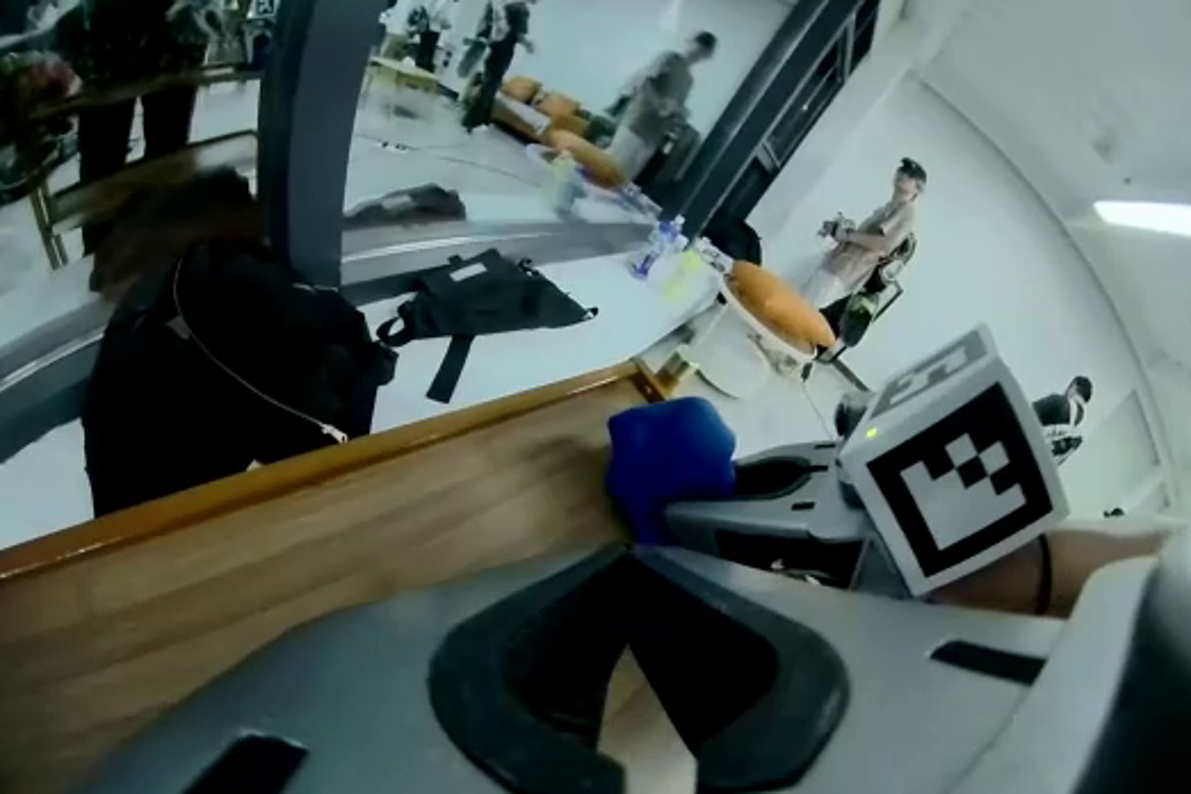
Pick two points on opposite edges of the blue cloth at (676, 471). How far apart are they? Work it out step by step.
True size ≈ 7.5 cm
Edge pixels: (608, 471), (733, 471)
Apparent size = 733 - 608 = 125 px
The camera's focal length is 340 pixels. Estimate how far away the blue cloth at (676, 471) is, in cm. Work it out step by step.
Distance from the camera = focal length · true size / apparent size = 340 · 7.5 / 125 = 20.4 cm
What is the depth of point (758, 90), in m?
1.23
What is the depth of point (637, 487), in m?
0.20
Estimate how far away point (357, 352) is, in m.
0.42
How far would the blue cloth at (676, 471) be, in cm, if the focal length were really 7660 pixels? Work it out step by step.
Distance from the camera = focal length · true size / apparent size = 7660 · 7.5 / 125 = 459.6 cm
